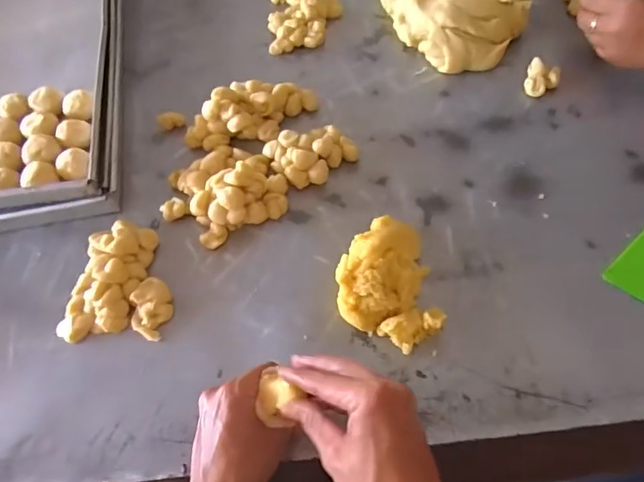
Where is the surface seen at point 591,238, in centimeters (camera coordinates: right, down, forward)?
(27.5, -0.3, 50.6)

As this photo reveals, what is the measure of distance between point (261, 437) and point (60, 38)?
1.833ft

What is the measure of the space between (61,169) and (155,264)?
137 millimetres

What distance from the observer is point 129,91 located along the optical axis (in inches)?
25.46

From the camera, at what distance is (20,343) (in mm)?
501

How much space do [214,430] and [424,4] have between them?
54.6cm

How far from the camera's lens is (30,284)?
0.530 metres

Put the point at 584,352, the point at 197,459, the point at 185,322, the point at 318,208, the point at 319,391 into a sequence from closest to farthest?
the point at 319,391, the point at 197,459, the point at 584,352, the point at 185,322, the point at 318,208

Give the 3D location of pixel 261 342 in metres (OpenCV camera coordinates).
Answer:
(-0.057, 0.097, 0.478)

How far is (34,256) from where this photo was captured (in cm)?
54.1

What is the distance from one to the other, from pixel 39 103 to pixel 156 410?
1.233ft

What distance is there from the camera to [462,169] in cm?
56.1

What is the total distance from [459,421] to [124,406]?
0.298 meters

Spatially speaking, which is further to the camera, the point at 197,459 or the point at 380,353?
the point at 380,353

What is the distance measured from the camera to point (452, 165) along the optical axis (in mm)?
567

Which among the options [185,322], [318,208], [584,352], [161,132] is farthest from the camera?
[161,132]

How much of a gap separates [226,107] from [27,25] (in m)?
0.313

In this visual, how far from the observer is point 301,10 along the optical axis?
2.246ft

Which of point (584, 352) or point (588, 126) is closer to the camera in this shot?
point (584, 352)

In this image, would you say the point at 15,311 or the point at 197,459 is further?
the point at 15,311

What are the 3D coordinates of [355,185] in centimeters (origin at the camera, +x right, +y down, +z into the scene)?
(3.8, -6.2, 56.2)

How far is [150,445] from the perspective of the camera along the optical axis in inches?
17.05

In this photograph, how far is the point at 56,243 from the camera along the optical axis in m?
0.547
